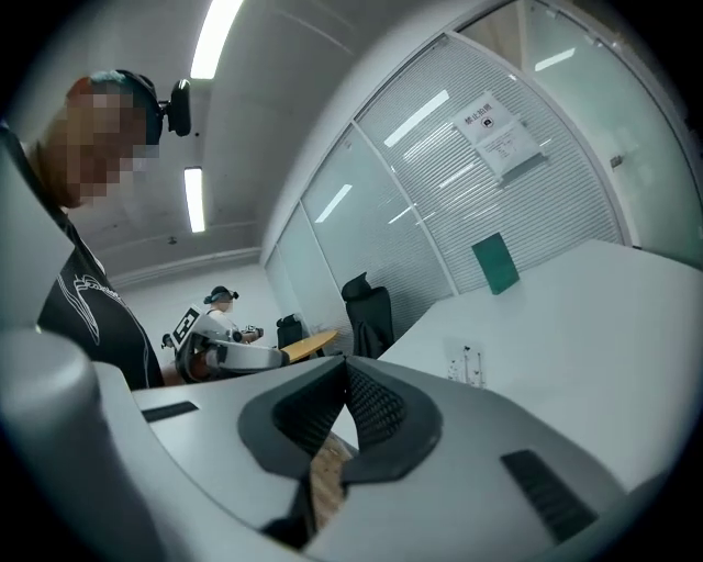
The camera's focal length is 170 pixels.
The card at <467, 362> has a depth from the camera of 22 centimetres.
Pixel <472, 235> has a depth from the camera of 83 centimetres.
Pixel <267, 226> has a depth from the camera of 295 centimetres.
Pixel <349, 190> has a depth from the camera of 142 centimetres.
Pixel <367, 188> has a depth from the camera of 128 centimetres.
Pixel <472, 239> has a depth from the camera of 83 centimetres.
